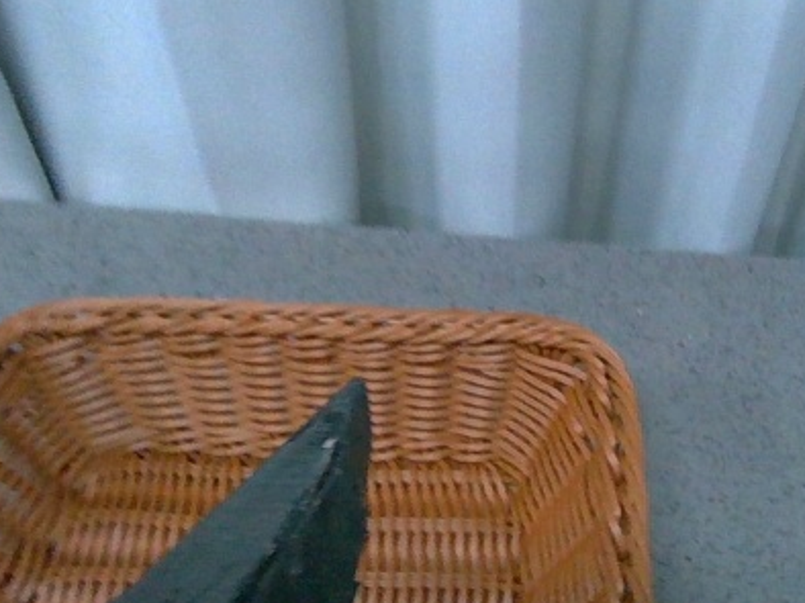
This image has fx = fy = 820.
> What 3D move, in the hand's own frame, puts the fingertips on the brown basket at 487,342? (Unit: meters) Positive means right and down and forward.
-0.023, 0.127, 0.170
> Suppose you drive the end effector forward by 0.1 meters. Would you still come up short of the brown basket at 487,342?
yes
